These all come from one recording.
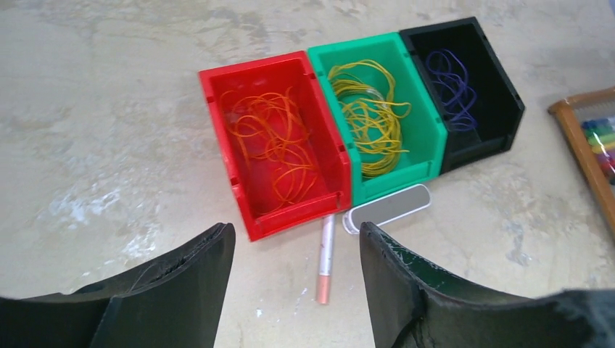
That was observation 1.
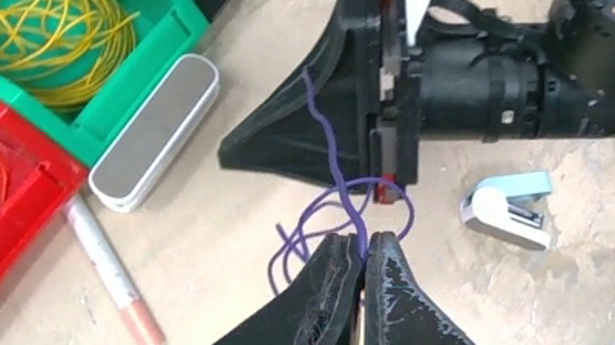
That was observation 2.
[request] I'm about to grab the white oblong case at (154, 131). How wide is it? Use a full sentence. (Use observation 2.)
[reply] To grasp the white oblong case at (154, 131), the gripper must open about 3.5 centimeters.
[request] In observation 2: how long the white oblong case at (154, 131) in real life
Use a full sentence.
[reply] The overall length of the white oblong case at (154, 131) works out to 10.8 centimeters.
